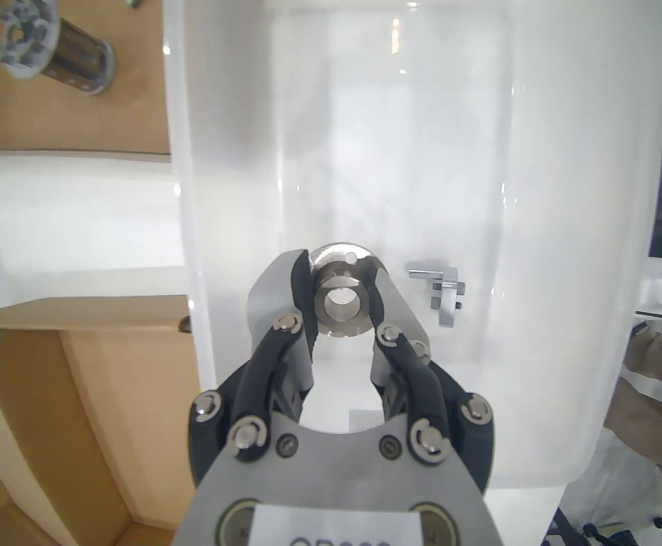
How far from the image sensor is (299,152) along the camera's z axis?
17.9 centimetres

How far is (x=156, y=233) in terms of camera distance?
0.647ft

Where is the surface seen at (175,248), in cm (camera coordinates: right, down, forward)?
(-12.5, -2.2, 19.9)

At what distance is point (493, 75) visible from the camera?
0.16m

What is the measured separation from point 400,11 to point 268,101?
0.11m

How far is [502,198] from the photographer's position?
176 millimetres

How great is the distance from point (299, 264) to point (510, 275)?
167 mm

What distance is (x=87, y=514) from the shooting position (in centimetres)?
23.6

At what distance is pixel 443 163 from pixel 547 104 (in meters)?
0.08

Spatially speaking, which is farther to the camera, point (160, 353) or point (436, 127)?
point (160, 353)

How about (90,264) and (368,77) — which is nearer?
(368,77)

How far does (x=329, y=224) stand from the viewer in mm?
189

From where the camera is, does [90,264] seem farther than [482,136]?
Yes

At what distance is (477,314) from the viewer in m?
0.20

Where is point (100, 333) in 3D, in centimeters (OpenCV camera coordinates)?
(-21.5, 5.5, 22.3)

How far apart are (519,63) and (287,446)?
0.844 ft

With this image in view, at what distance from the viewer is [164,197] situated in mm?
192

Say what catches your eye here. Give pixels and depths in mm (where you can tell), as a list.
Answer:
- silver flanged hub [339,305]: 140 mm
- clear plastic tray [232,155]
- small metal bracket [446,297]: 177 mm
